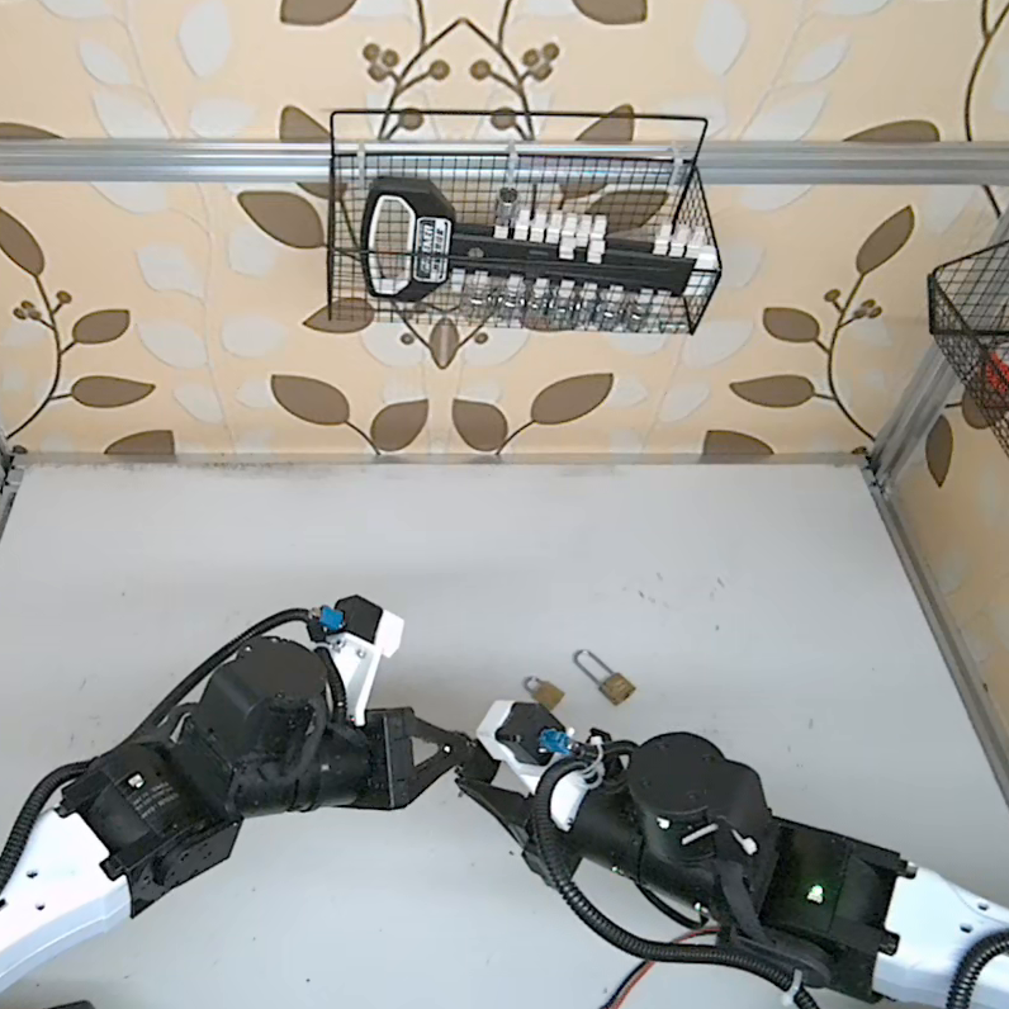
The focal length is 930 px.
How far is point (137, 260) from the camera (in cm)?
105.0
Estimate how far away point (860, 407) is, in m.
1.201
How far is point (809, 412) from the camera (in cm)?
120.0
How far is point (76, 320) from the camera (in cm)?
111.1
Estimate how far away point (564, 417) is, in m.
1.214
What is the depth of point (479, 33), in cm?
86.0
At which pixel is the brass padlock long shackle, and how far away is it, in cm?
(616, 687), 100.6 cm
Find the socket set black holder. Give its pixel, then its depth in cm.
(553, 255), 83.9 cm
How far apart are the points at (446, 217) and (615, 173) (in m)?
0.207
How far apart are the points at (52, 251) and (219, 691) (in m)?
0.702
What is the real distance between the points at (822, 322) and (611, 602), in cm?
41.7
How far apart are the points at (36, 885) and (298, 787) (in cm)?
17.1
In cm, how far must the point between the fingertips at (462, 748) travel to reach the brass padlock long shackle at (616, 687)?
35.9
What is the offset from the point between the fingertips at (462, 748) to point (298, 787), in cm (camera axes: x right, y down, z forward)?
-11.4, 0.3, -10.5
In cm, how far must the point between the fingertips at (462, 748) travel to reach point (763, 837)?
22.3
